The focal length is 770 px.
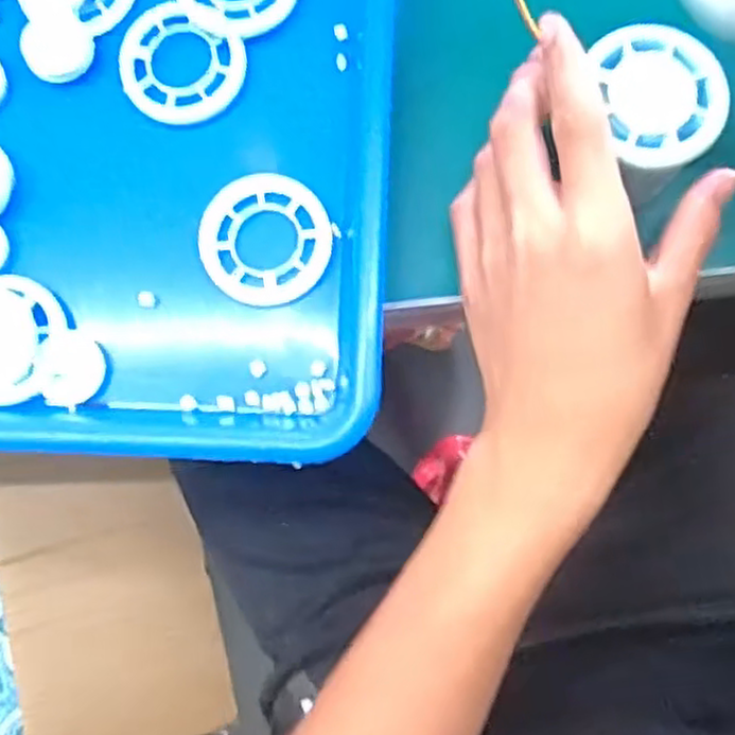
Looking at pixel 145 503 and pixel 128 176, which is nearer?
pixel 128 176

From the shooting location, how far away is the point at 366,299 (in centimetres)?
32.5

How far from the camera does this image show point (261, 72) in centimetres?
36.5

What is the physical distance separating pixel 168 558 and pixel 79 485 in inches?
4.15

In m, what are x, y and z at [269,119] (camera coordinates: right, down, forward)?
(-0.045, -0.115, 0.362)

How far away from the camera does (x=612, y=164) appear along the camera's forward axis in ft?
0.91

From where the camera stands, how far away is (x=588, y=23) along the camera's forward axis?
368 millimetres

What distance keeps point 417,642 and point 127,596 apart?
1.554ft

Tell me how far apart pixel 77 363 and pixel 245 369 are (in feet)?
0.25

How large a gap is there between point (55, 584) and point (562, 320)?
1.844 ft

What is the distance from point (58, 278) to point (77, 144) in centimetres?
6.4

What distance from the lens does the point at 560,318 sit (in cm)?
27.7

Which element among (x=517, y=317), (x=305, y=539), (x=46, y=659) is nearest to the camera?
(x=517, y=317)

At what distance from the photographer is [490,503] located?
295 millimetres

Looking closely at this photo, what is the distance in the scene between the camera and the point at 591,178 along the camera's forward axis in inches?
10.77

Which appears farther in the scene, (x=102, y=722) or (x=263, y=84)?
(x=102, y=722)

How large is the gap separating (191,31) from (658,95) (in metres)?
0.21

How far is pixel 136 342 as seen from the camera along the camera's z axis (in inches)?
13.98

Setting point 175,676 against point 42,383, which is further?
point 175,676

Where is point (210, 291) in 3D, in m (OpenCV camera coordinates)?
(-0.071, -0.034, 0.352)

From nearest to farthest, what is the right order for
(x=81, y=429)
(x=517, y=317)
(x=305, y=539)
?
(x=517, y=317) < (x=81, y=429) < (x=305, y=539)

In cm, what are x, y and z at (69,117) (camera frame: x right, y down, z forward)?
(-13.9, -11.7, 36.9)

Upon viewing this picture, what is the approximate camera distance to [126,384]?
35.3cm
